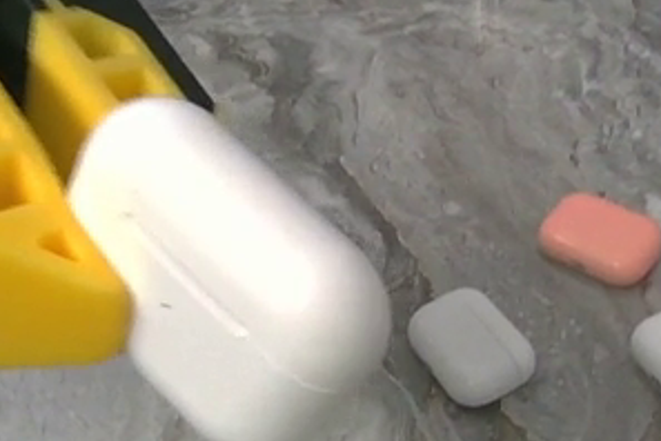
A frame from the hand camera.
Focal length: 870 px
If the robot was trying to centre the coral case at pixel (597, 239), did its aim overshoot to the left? Yes.
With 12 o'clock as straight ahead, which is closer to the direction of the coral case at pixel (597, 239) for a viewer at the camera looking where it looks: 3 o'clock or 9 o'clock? 3 o'clock.
